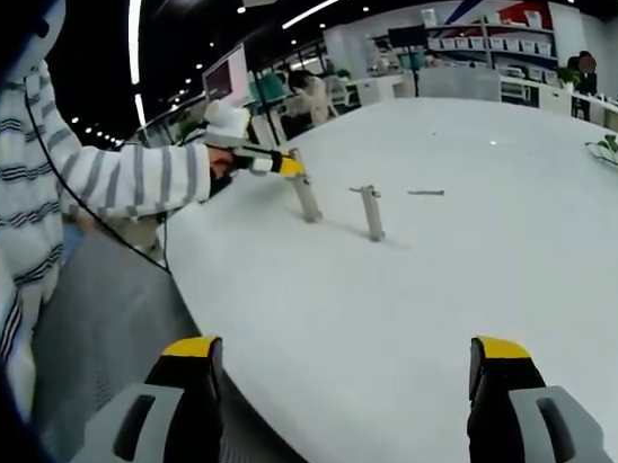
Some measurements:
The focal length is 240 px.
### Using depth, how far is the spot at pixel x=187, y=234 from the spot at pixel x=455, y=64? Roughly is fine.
5374 mm

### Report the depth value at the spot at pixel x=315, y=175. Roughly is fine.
It's 457 mm away.

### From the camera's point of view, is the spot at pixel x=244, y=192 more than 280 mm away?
Yes

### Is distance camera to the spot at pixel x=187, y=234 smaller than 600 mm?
Yes

